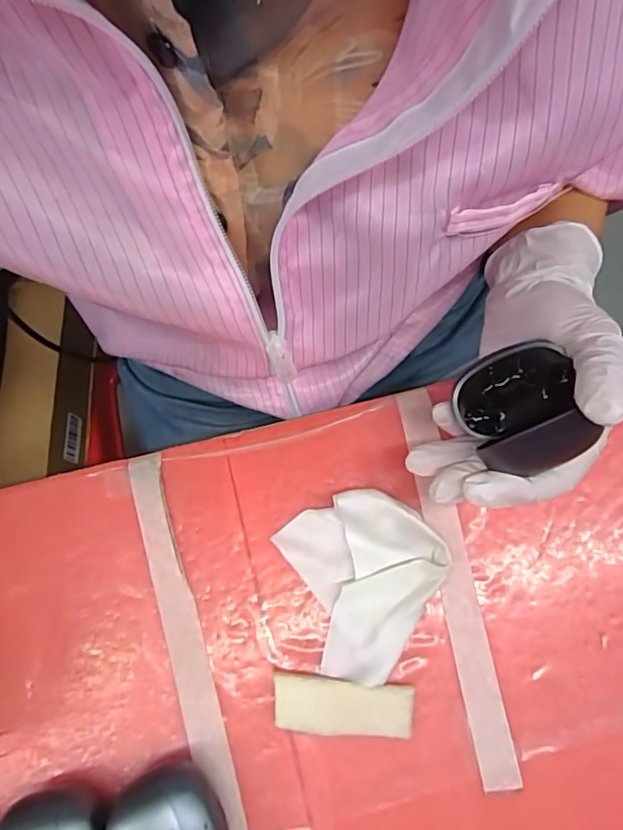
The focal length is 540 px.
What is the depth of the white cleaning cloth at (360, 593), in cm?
28.0
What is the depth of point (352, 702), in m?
0.266
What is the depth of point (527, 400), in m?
0.231
